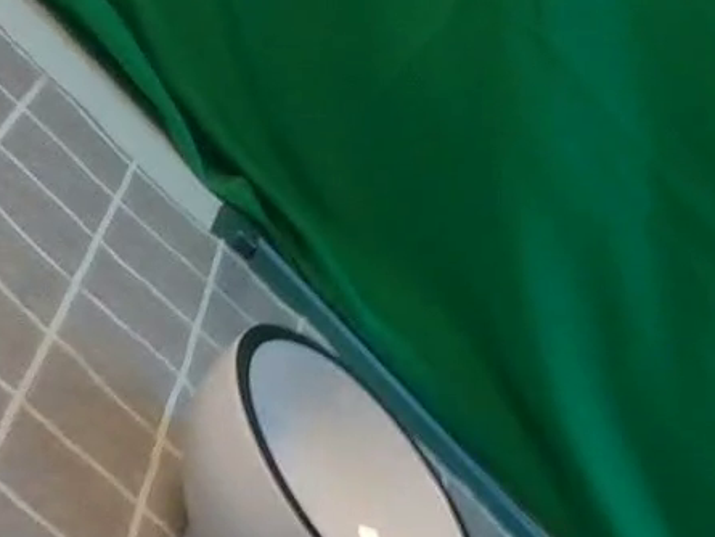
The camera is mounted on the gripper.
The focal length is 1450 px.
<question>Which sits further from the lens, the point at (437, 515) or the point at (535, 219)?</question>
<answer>The point at (535, 219).</answer>
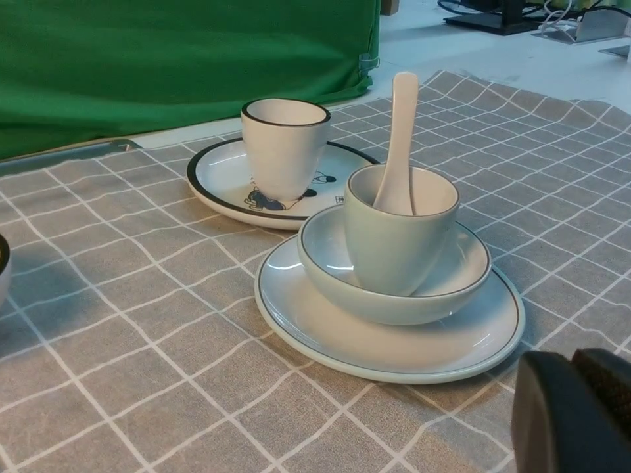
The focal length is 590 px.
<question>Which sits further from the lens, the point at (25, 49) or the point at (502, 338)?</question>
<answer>The point at (25, 49).</answer>
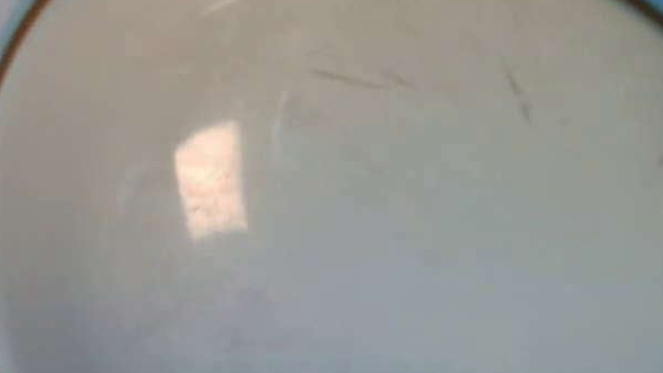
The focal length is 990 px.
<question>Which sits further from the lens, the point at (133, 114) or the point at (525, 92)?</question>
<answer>The point at (133, 114).</answer>
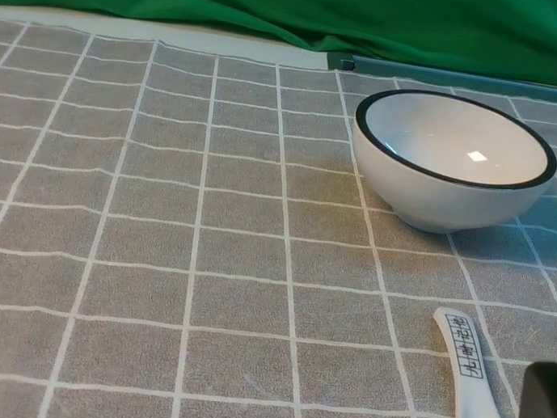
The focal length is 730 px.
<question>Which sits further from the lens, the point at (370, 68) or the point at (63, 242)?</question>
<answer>The point at (370, 68).</answer>
